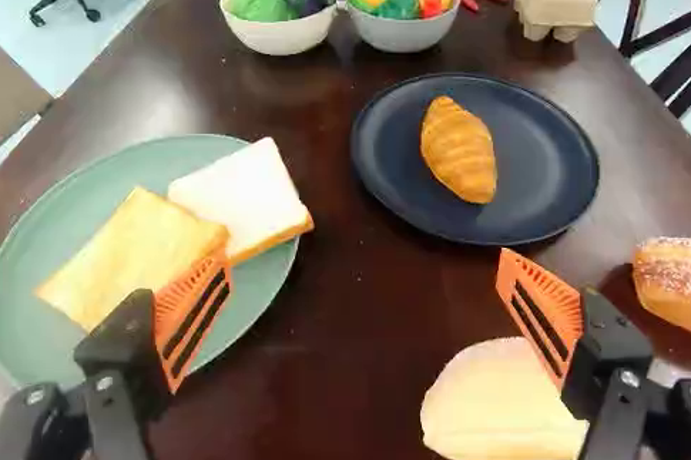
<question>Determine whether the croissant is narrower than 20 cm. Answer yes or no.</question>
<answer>yes</answer>
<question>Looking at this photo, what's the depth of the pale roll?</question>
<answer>approximately 17.2 cm</answer>
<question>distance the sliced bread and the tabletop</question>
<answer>approximately 19.3 cm</answer>
